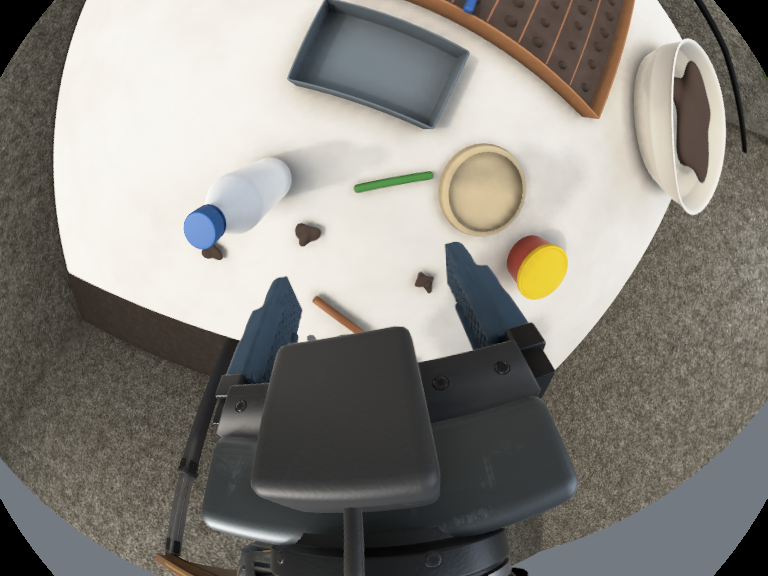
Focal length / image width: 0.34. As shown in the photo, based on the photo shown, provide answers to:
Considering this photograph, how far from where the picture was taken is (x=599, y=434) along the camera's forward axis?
1347mm

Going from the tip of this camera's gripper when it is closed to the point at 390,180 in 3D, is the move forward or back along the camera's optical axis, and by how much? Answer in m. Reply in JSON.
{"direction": "forward", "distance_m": 0.203}

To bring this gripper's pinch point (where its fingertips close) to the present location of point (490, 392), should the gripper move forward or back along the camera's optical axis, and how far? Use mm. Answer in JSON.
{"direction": "back", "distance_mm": 98}

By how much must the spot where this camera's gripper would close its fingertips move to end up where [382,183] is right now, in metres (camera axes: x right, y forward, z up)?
(0.007, 0.204, 0.146)

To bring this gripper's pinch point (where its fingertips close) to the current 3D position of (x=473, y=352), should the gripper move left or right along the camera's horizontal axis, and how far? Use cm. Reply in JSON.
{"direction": "right", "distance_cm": 3.5}

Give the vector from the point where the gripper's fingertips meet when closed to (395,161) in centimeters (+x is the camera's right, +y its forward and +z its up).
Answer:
(2.6, 19.8, 17.9)

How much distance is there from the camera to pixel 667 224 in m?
1.153

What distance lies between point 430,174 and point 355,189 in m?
0.112

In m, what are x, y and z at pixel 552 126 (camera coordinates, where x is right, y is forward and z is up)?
(0.287, 0.325, 0.275)

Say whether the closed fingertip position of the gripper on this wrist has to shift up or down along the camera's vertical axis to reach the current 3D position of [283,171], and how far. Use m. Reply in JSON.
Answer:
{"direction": "up", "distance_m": 0.152}

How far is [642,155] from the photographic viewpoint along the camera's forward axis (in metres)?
0.325

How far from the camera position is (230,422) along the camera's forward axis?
0.064 m

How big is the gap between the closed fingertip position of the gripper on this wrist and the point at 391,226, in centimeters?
27.3

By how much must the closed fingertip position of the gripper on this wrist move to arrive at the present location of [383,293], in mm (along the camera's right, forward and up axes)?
(8, 327, -16)

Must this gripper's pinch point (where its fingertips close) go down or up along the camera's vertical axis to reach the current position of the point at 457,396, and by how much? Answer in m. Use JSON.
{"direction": "down", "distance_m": 0.033}

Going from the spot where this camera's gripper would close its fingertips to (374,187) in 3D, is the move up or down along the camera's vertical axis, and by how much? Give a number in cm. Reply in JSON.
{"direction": "up", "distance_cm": 14.0}

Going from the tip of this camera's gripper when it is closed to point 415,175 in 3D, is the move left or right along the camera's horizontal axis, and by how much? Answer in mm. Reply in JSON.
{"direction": "right", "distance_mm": 55}

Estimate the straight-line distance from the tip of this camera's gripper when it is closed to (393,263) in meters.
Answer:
0.297
